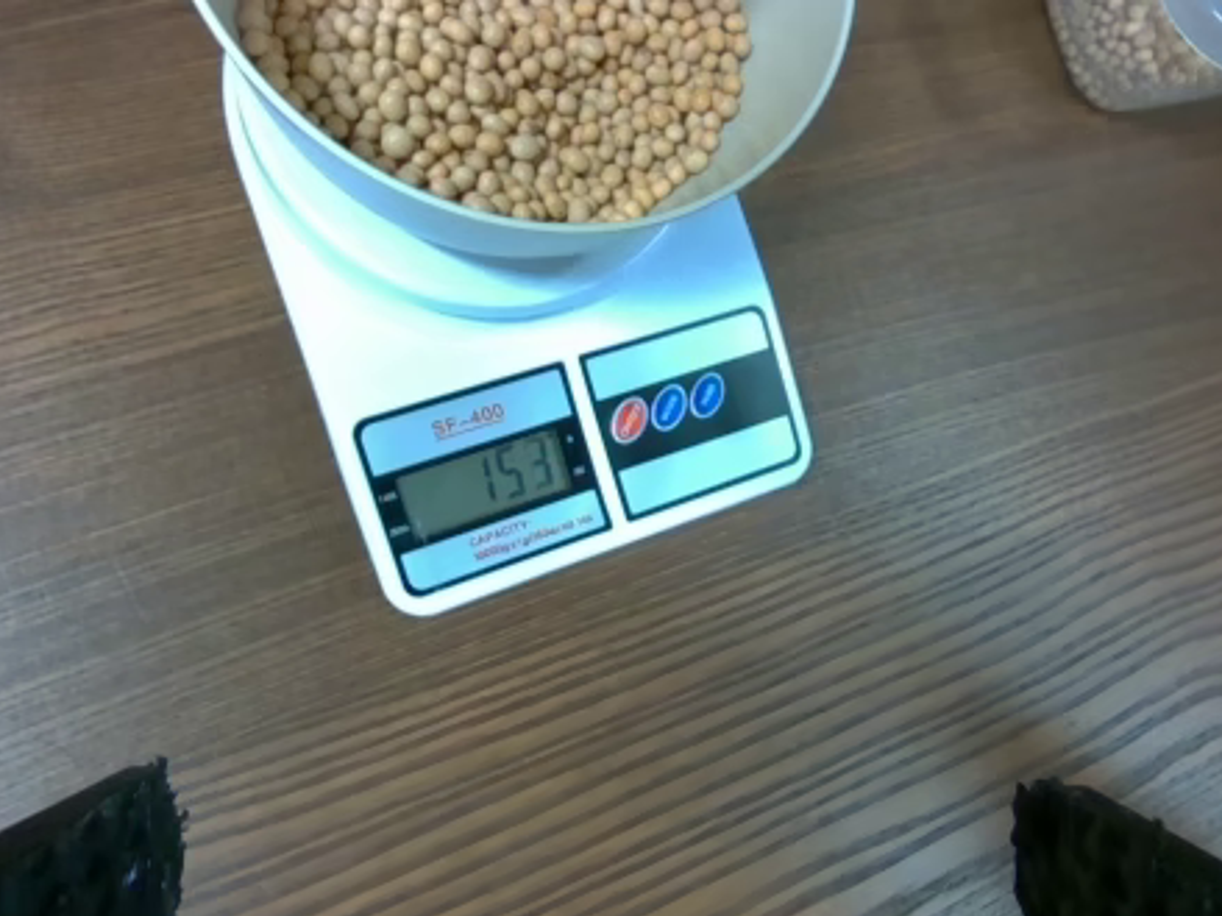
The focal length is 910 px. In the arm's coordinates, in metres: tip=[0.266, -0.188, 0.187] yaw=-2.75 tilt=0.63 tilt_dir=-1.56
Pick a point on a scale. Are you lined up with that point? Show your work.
Scale: at (558, 399)
Going straight down, the gripper lands at: (452, 683)
Offset right in the image ≈ 0.028 m
Offset up in the image ≈ 0.090 m
Image right, in the arm's axes = (cos(yaw), sin(yaw)) = (cos(-2.75), sin(-2.75)) = (-0.924, -0.382)
Image up, in the arm's axes = (-sin(yaw), cos(yaw)) = (0.382, -0.924)
Move = offset right · image right + offset up · image up = 0.028 · (-0.924, -0.382) + 0.090 · (0.382, -0.924) = (0.009, -0.094) m
Goal = tip + move = (0.266, -0.188) + (0.009, -0.094) = (0.275, -0.282) m
Length of the move = √(0.009² + (-0.094)²) = 0.094 m
Lined up (within 0.02 m)? 0.094 ≥ 0.02, so no
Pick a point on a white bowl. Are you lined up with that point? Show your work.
White bowl: at (780, 68)
Going straight down, the gripper lands at: (452, 683)
Offset right in the image ≈ 0.080 m
Offset up in the image ≈ 0.175 m
Image right, in the arm's axes = (cos(yaw), sin(yaw)) = (cos(-2.75), sin(-2.75)) = (-0.924, -0.382)
Image up, in the arm's axes = (-sin(yaw), cos(yaw)) = (0.382, -0.924)
Move = offset right · image right + offset up · image up = 0.080 · (-0.924, -0.382) + 0.175 · (0.382, -0.924) = (-0.007, -0.192) m
Goal = tip + move = (0.266, -0.188) + (-0.007, -0.192) = (0.259, -0.380) m
Length of the move = √((-0.007)² + (-0.192)²) = 0.192 m
Lined up (within 0.02 m)? 0.192 ≥ 0.02, so no
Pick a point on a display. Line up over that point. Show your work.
Display: at (491, 483)
Going straight down, the gripper lands at: (452, 683)
Offset right in the image ≈ 0.008 m
Offset up in the image ≈ 0.062 m
Image right, in the arm's axes = (cos(yaw), sin(yaw)) = (cos(-2.75), sin(-2.75)) = (-0.924, -0.382)
Image up, in the arm's axes = (-sin(yaw), cos(yaw)) = (0.382, -0.924)
Move = offset right · image right + offset up · image up = 0.008 · (-0.924, -0.382) + 0.062 · (0.382, -0.924) = (0.016, -0.060) m
Goal = tip + move = (0.266, -0.188) + (0.016, -0.060) = (0.282, -0.248) m
Length of the move = √(0.016² + (-0.060)²) = 0.062 m
Lined up already (within 0.02 m)? 0.062 ≥ 0.02, so no
